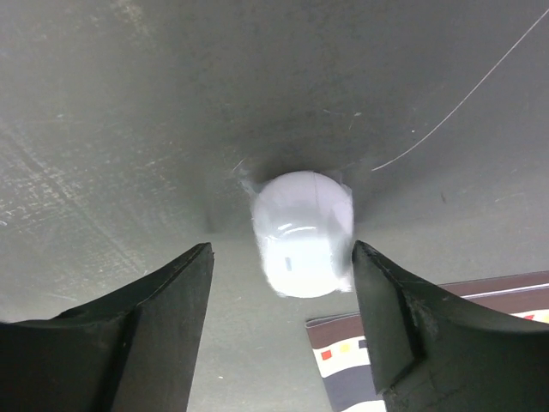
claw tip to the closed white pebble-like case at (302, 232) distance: 0.03 m
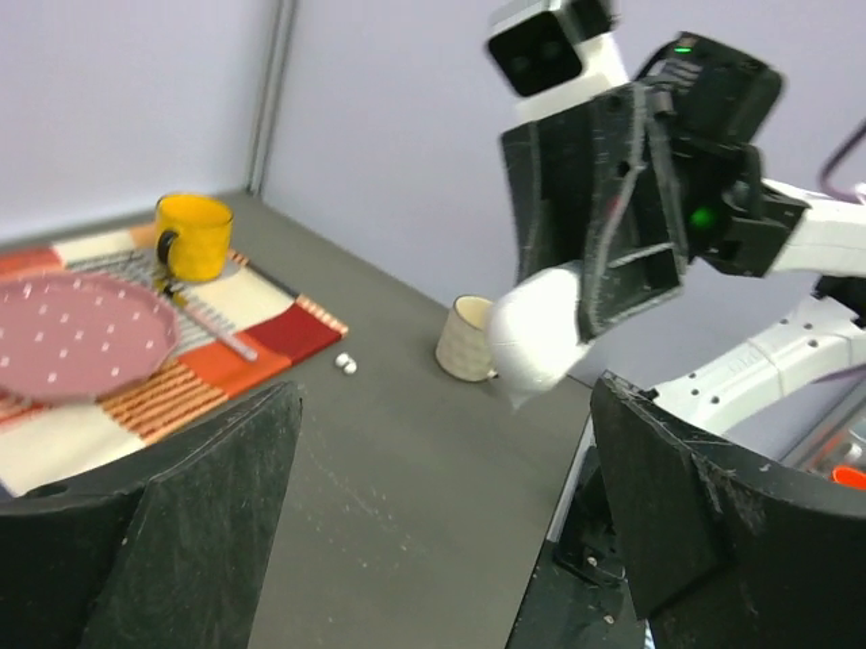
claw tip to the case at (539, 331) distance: 0.05 m
